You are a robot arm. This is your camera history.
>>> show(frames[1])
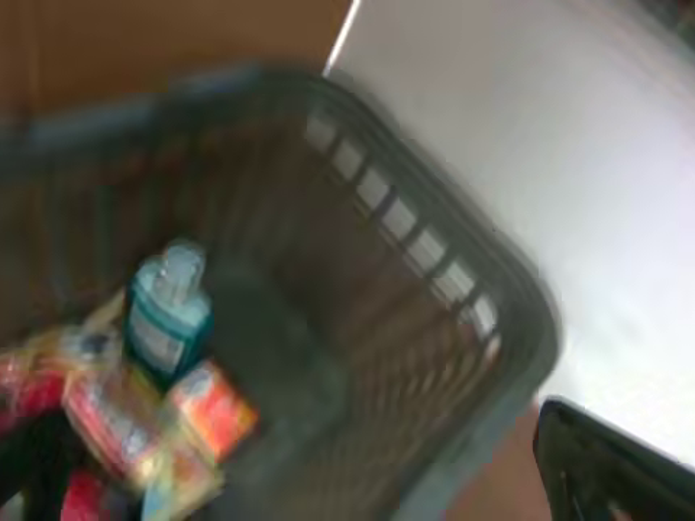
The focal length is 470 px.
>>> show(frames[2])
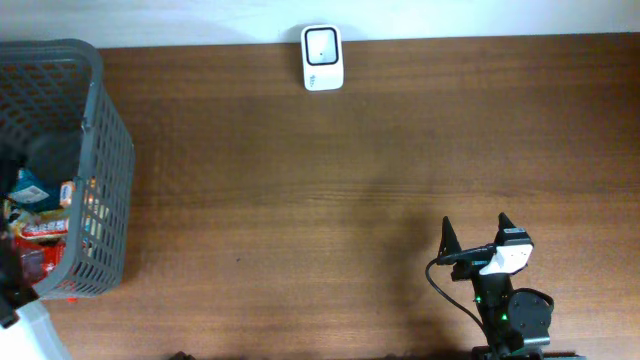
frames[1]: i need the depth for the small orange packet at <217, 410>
The depth is 16.6 in.
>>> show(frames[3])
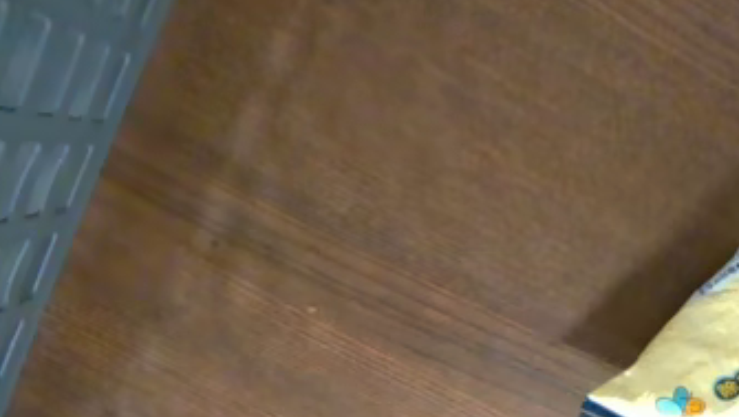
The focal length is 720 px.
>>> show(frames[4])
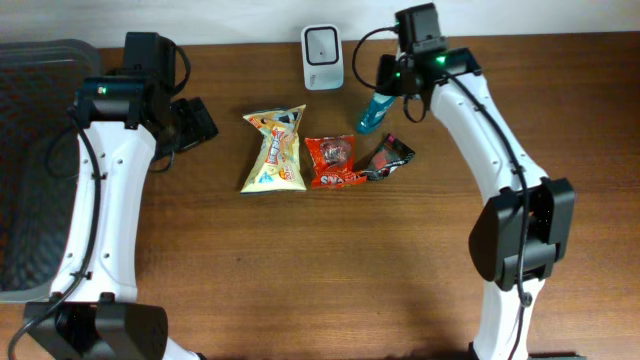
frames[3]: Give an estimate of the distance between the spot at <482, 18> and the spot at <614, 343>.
They're about 6.1 in apart.
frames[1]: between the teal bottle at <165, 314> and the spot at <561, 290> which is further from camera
The spot at <561, 290>, I'd say.
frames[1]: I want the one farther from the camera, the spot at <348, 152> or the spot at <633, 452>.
The spot at <348, 152> is further.
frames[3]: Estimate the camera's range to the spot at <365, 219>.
About 12.6 in from the camera.
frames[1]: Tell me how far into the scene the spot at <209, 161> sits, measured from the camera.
The camera is 14.5 in from the spot at <209, 161>.
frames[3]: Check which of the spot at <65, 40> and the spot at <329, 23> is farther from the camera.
It would be the spot at <329, 23>.
